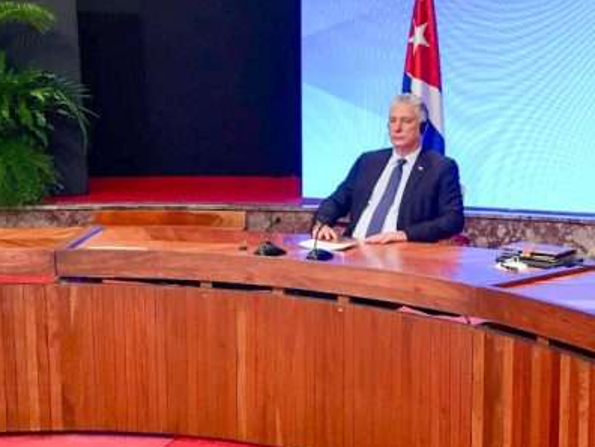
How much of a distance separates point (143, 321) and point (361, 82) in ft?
10.0

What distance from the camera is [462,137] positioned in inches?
256

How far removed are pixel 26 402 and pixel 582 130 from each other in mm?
3480

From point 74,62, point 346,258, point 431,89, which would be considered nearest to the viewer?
point 346,258

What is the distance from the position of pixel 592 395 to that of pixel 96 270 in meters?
1.97

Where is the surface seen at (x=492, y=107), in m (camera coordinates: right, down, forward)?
(1.15, -0.69, 6.39)

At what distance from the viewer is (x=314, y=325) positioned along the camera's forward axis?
380cm

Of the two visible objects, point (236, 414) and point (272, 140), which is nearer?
point (236, 414)

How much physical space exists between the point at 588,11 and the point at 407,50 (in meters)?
1.04

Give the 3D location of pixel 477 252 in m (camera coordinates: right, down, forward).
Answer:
(0.66, 0.10, 3.93)

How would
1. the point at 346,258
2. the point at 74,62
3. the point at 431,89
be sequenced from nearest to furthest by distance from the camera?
the point at 346,258 → the point at 431,89 → the point at 74,62

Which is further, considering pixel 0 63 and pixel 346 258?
pixel 0 63

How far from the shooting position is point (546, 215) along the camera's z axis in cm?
608

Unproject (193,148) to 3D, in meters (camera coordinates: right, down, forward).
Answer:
(-0.79, -0.57, 8.38)

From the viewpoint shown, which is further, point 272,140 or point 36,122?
point 272,140

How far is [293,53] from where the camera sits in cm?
821

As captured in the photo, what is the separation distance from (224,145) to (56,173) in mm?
1612

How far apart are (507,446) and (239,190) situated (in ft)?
15.1

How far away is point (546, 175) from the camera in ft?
20.5

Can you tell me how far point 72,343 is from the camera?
4.18 metres

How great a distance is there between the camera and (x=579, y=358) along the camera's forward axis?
294 cm

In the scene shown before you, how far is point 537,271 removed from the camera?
3.46 m

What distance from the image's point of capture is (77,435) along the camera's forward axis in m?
4.25
